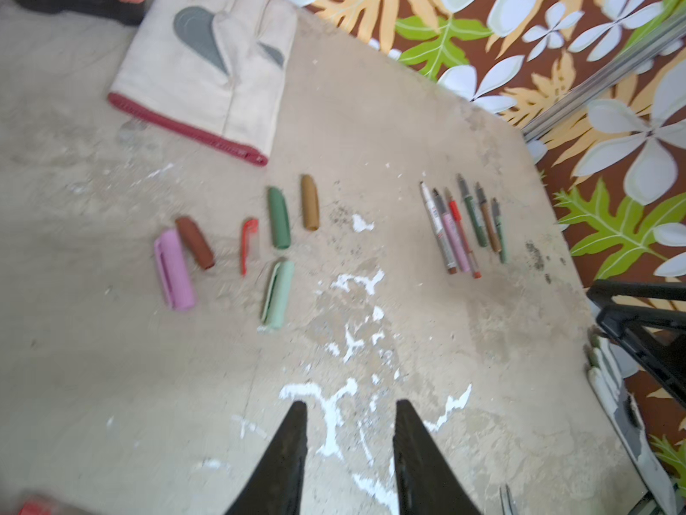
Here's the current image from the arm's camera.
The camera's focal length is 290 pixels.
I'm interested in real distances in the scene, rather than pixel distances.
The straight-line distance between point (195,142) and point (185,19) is 0.131 m.
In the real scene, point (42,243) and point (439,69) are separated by 0.652 m, point to point.
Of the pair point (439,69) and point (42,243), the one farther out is point (439,69).
